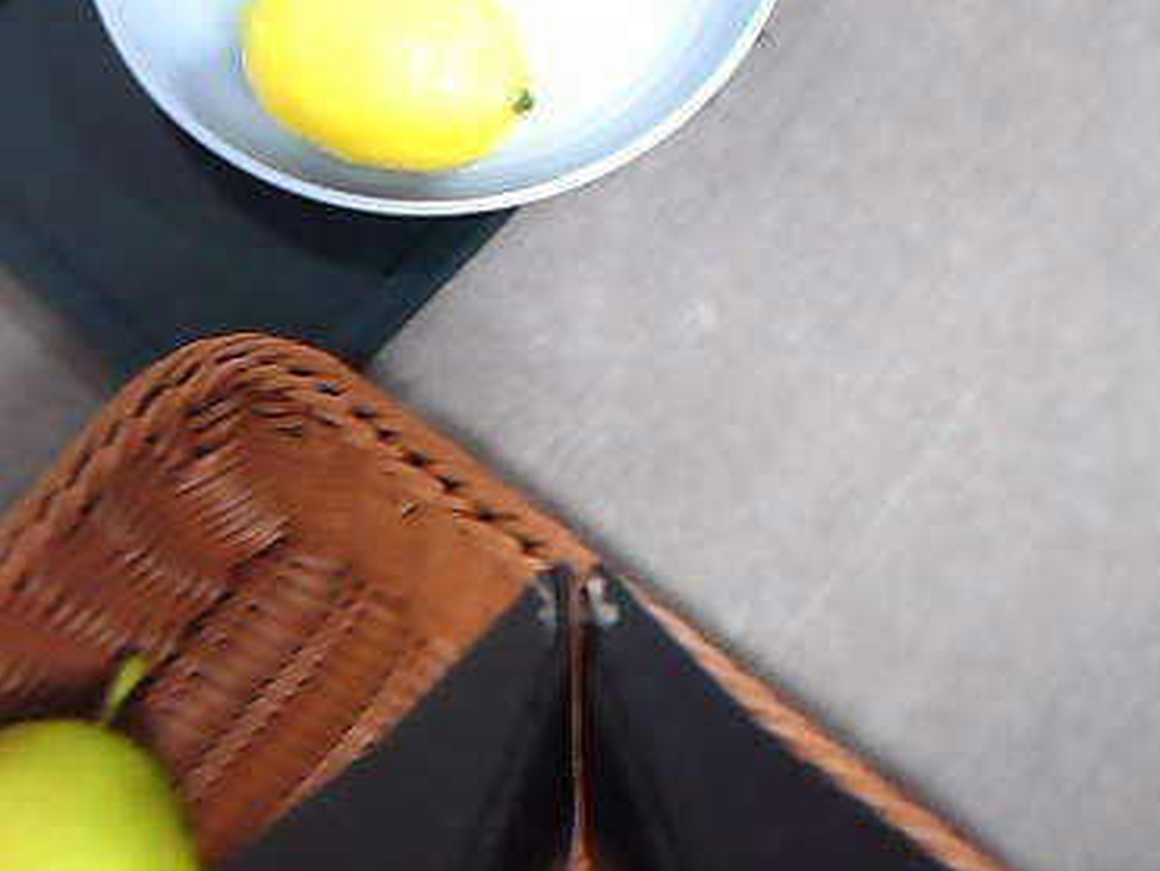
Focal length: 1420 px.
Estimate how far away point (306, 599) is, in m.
0.369
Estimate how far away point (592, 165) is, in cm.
38.6
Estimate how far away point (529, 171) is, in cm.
39.4
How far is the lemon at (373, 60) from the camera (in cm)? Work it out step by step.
Actual span ~ 7.5 cm
Opposite edges: (243, 48), (525, 74)
Span in pixels = sqrt((525 - 243)**2 + (74 - 48)**2) = 283 px
Distance = focal length * actual span / span in pixels = 1420 * 7.5 / 283 = 37.6 cm
